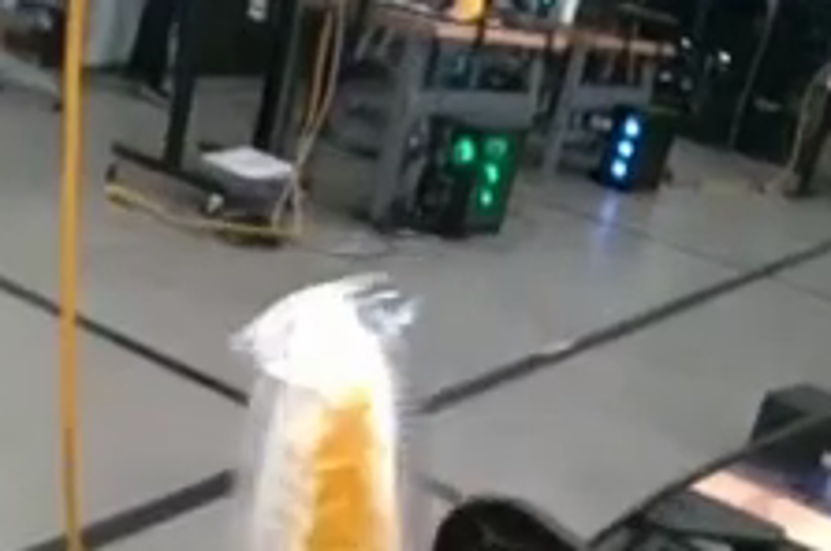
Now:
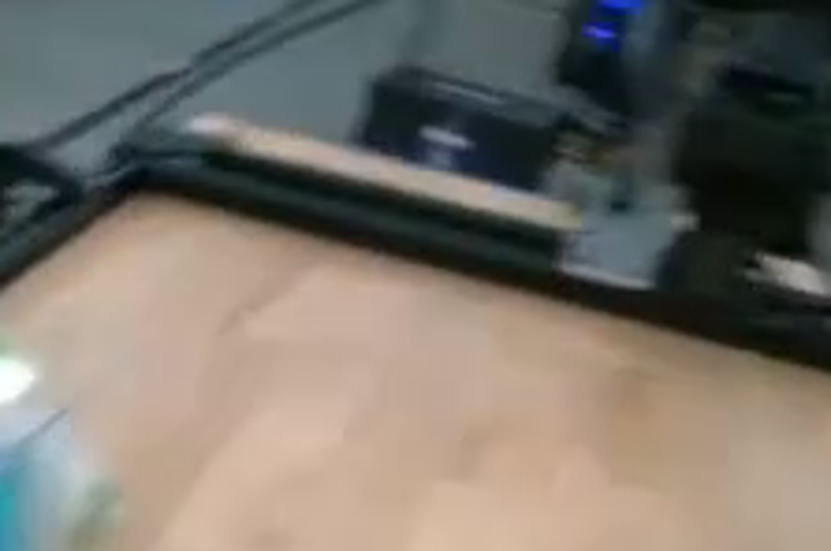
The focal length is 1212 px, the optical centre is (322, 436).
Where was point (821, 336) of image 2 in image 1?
out of view
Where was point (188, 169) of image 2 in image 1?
out of view
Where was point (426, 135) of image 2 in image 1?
[827, 464]
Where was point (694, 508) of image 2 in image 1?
out of view
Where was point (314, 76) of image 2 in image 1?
[701, 379]
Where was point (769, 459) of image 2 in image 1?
out of view
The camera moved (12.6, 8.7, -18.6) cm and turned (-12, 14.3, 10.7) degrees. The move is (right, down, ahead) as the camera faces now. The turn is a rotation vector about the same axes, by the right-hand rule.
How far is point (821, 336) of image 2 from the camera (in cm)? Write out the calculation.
Match in image 1: out of view, so can't triangulate
Estimated depth ~ 70.2 cm
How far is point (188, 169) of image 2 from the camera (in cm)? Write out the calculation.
Match in image 1: out of view, so can't triangulate
Estimated depth ~ 77.8 cm
